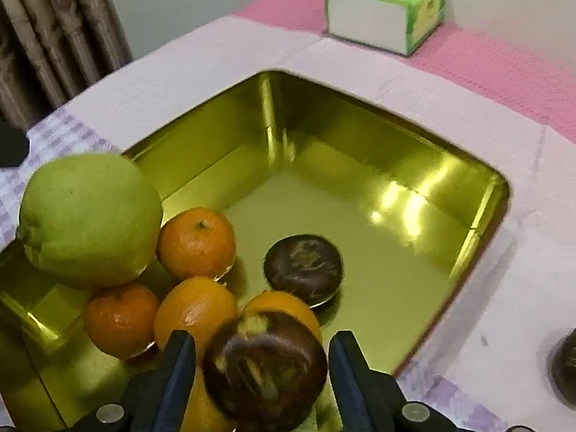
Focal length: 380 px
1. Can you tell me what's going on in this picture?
A black gripper is holding a dark round fruit over a shiny gold tray that has small orange citrus fruits, a large green fruit and another dark fruit in it, on a cloth-covered table.
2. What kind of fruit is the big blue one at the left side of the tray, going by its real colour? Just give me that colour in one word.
Green
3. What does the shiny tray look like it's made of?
Gold-coloured metal, it seems
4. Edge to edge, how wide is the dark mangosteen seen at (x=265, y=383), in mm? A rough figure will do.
35
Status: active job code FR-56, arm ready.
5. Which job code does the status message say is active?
FR-56
